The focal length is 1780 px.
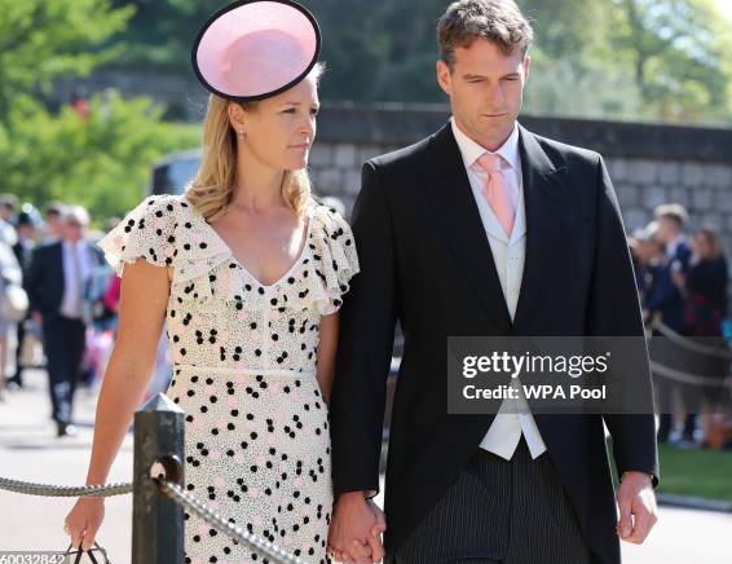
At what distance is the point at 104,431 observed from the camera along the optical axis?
15.3 feet

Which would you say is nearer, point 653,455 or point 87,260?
point 653,455

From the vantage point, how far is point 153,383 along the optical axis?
15164 mm

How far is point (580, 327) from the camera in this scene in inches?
191

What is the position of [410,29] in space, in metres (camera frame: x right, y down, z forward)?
(1.42, -8.04, 56.58)

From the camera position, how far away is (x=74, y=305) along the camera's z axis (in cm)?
1480

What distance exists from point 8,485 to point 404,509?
1071 mm

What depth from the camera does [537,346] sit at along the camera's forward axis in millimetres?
4780

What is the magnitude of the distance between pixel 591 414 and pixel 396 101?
50.6 m

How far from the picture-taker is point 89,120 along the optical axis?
36.5m

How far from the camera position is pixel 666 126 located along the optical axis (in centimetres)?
2066

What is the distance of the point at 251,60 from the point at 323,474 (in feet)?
3.75

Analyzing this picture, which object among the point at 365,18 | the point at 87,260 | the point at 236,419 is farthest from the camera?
the point at 365,18

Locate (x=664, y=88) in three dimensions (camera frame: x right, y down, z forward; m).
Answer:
(12.56, -8.15, 74.95)

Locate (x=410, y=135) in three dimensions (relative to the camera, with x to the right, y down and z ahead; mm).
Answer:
(494, -1625, 19708)

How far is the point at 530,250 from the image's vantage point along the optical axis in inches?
188

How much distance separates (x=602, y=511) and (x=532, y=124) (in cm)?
1513

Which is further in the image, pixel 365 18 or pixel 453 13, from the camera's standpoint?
pixel 365 18

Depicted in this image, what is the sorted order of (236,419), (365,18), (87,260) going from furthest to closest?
(365,18), (87,260), (236,419)

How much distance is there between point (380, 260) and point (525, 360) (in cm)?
49

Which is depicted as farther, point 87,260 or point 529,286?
point 87,260

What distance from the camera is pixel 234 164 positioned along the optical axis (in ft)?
16.1

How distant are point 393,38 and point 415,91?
2733mm
